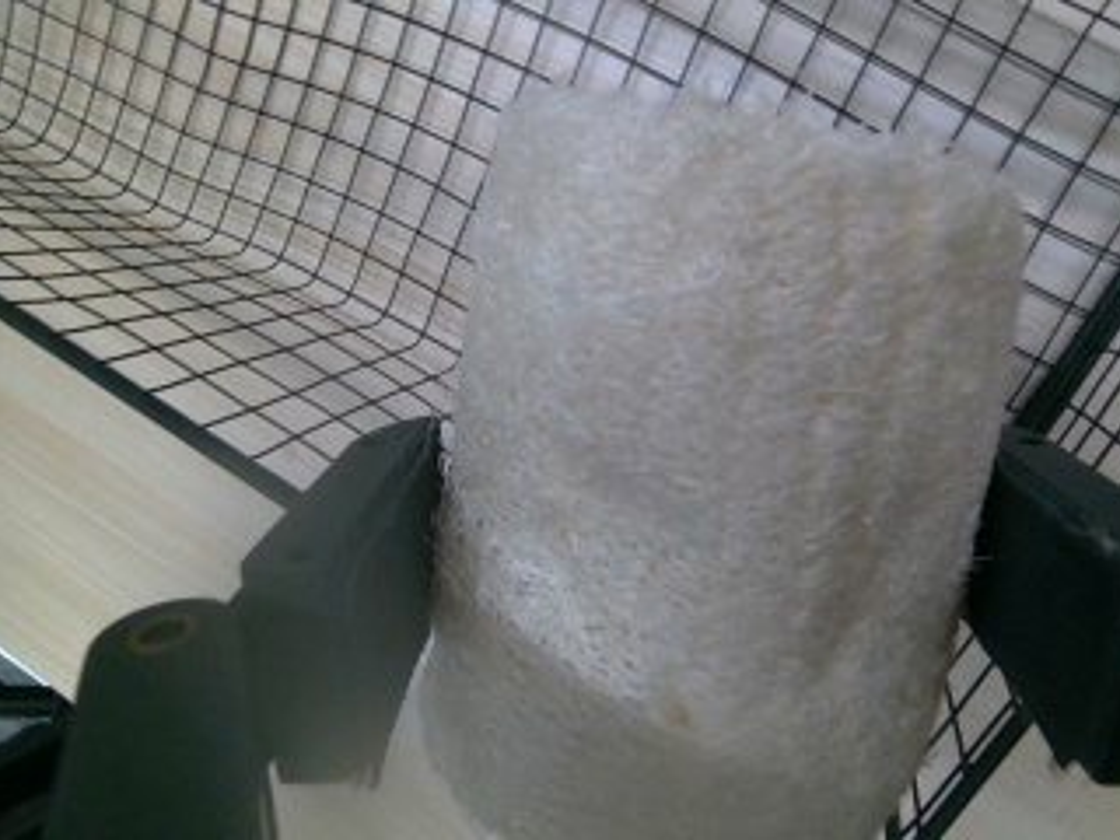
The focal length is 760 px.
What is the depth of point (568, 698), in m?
0.075
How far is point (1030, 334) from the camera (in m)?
0.168
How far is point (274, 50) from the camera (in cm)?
21.9
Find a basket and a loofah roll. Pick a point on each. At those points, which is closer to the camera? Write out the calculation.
Basket: at (183, 169), depth ~ 23.8 cm
Loofah roll: at (733, 372), depth ~ 6.5 cm
Depths: 6.5 < 23.8
Closer: loofah roll
